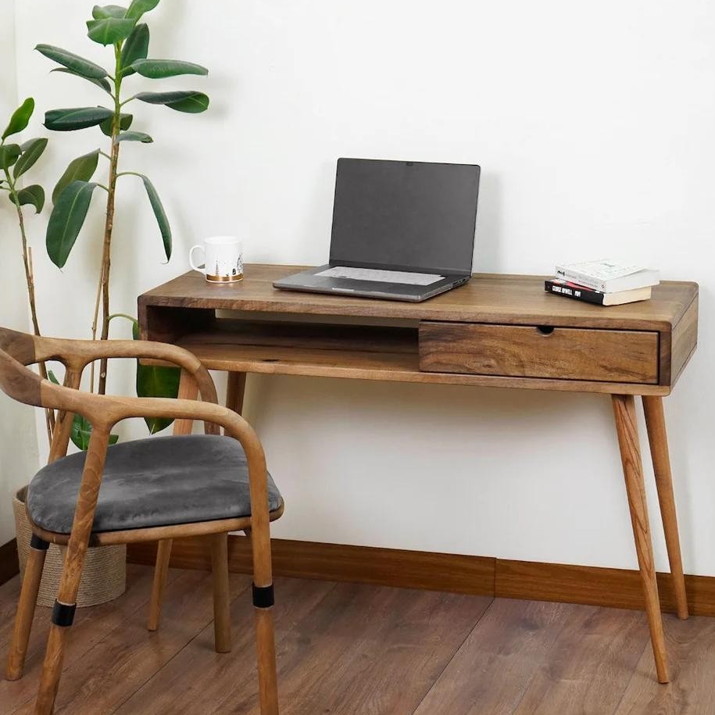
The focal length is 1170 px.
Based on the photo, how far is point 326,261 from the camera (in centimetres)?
273

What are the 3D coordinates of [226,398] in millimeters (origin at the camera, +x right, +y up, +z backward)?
(-311, -98, -2785)

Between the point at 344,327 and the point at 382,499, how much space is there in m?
0.45

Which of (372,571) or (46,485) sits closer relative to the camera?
(46,485)

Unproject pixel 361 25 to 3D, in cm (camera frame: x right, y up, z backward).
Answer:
(1, 73, -260)

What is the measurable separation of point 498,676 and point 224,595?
0.59 m

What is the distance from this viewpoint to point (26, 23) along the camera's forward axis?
2.81 metres

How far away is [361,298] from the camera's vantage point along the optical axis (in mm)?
2354

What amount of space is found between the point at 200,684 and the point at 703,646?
106cm

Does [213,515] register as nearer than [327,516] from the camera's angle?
Yes

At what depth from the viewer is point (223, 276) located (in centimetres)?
254

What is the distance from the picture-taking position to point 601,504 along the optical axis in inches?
106

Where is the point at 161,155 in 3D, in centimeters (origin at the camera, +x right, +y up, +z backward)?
(-46, 48, -279)

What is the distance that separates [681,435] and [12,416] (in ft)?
5.29

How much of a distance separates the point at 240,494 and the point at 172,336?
0.60 m

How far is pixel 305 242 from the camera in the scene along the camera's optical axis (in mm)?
2744

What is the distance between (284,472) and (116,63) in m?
1.04

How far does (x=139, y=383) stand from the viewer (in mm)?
2655

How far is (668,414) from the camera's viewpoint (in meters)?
2.59

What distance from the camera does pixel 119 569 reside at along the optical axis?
2770mm

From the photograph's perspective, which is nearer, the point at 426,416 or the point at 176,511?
the point at 176,511
